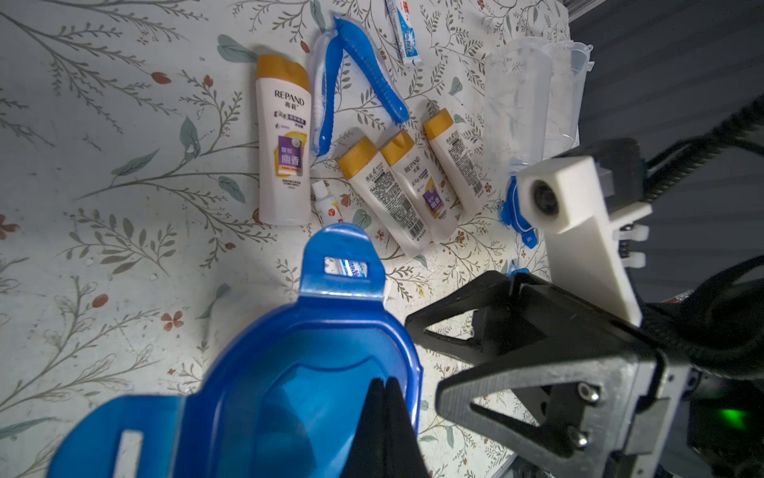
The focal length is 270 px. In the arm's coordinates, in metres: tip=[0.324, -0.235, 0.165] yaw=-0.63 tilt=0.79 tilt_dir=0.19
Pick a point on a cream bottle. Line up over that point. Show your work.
Cream bottle: pixel (282, 83)
Where the gripper would land: (277, 317)
Offset right in the image ~ -0.008 m
Offset up in the image ~ 0.166 m
Image right, in the arm's axes = (cos(yaw), sin(yaw)) = (cos(-0.63), sin(-0.63)) = (0.808, -0.589)
Image up, in the arm's axes = (-sin(yaw), cos(yaw)) = (0.589, 0.808)
Move = offset right * image right + offset up * image up = -0.008 * (0.808, -0.589) + 0.166 * (0.589, 0.808) = (0.091, 0.139) m
Target = tip + move = (0.324, -0.235) + (0.091, 0.139) = (0.415, -0.096) m
Length of the move = sqrt(0.091**2 + 0.139**2) = 0.166 m
Lined up to begin with (within 0.02 m)? 0.166 >= 0.02, so no
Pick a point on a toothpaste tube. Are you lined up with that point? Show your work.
Toothpaste tube: pixel (404, 18)
Where the gripper would land: (277, 317)
Offset right in the image ~ 0.115 m
Offset up in the image ~ 0.280 m
Image right, in the arm's axes = (cos(yaw), sin(yaw)) = (cos(-0.63), sin(-0.63)) = (0.808, -0.589)
Image up, in the arm's axes = (-sin(yaw), cos(yaw)) = (0.589, 0.808)
Move = offset right * image right + offset up * image up = 0.115 * (0.808, -0.589) + 0.280 * (0.589, 0.808) = (0.258, 0.159) m
Target = tip + move = (0.324, -0.235) + (0.258, 0.159) = (0.582, -0.076) m
Length of the move = sqrt(0.258**2 + 0.159**2) = 0.303 m
Lined up (within 0.02 m)? 0.303 >= 0.02, so no
